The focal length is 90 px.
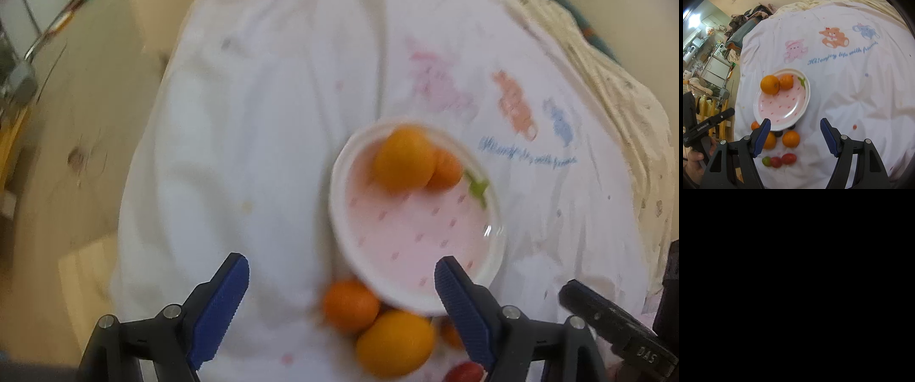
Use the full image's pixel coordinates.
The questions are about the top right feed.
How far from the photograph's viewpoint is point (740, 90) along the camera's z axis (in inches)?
13.86

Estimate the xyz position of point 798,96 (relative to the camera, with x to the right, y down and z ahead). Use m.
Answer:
(0.009, -0.002, 0.250)

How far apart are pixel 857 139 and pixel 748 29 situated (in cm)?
88.2

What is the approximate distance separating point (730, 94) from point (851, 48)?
203.7 centimetres

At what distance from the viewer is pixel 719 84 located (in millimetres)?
1737

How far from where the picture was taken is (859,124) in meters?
0.147

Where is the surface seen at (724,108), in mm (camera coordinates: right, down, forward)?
(-1186, 190, 1131)

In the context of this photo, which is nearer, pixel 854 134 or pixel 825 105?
pixel 854 134

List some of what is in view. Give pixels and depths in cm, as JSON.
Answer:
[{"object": "plate", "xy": [784, 106], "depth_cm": 26.0}]

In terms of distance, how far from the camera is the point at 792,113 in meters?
0.235

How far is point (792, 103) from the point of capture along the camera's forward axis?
0.252 m

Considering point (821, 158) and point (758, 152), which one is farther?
point (821, 158)

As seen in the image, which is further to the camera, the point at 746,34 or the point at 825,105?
the point at 746,34

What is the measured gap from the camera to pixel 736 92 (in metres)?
1.387

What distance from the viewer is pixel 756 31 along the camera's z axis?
47.6 centimetres

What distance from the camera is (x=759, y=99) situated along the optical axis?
296 mm

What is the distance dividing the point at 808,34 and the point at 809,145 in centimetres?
40.8

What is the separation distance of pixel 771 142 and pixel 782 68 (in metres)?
0.245
